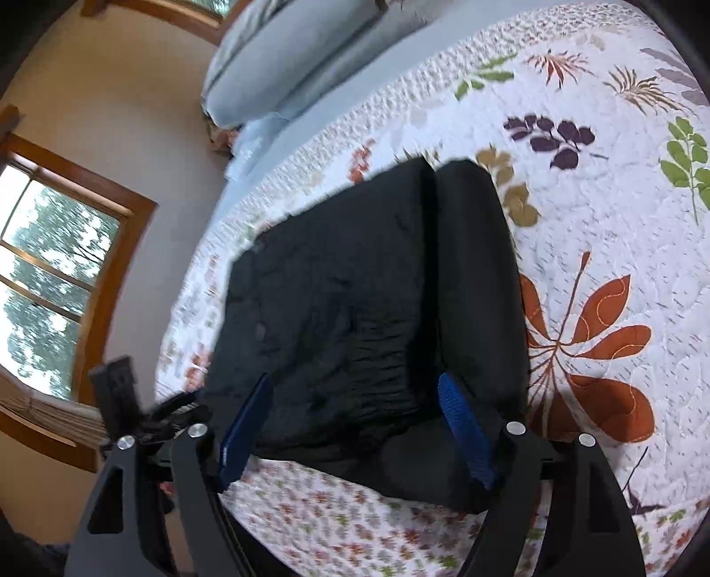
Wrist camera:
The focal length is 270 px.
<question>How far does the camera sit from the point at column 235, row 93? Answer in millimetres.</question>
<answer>625 millimetres</answer>
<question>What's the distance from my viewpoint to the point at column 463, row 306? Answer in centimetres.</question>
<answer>12.8 centimetres</answer>
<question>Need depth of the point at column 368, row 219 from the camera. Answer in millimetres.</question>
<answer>159 millimetres</answer>
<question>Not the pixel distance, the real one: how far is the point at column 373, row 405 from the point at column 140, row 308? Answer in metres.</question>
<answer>1.657 metres</answer>
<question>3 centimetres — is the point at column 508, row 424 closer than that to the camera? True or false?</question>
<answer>false</answer>
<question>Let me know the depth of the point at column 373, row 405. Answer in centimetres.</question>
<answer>13.3 centimetres</answer>
